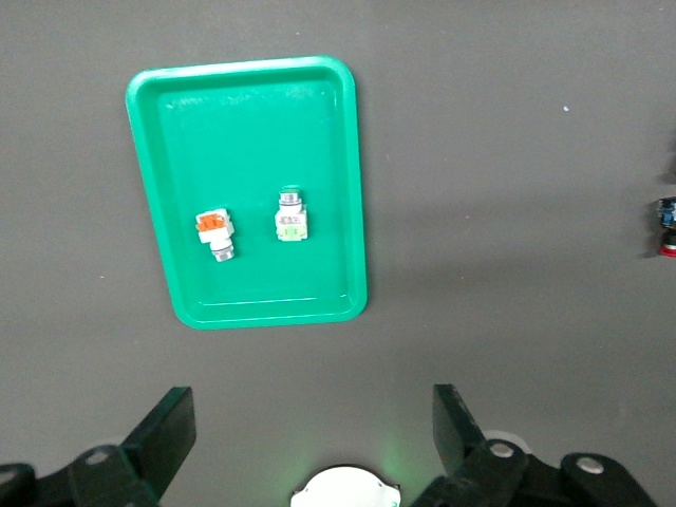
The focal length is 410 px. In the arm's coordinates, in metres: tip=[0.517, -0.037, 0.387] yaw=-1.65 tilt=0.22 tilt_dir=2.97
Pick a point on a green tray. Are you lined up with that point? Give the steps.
Green tray: at (226, 132)
Where the gripper would land: (339, 213)
Offset right in the picture ~ -0.137 m
Offset up in the picture ~ 0.106 m
Picture right, in the arm's axes = (cos(yaw), sin(yaw)) = (cos(-1.65), sin(-1.65)) = (-0.079, -0.997)
Picture up, in the arm's axes = (-sin(yaw), cos(yaw)) = (0.997, -0.079)
Move = offset right * picture right + offset up * picture up = -0.137 * (-0.079, -0.997) + 0.106 * (0.997, -0.079) = (0.117, 0.128) m
Goal = tip + move = (0.517, -0.037) + (0.117, 0.128) = (0.634, 0.091) m
Length of the move = sqrt(0.117**2 + 0.128**2) = 0.173 m
Lined up (within 0.02 m)? 0.173 >= 0.02, so no
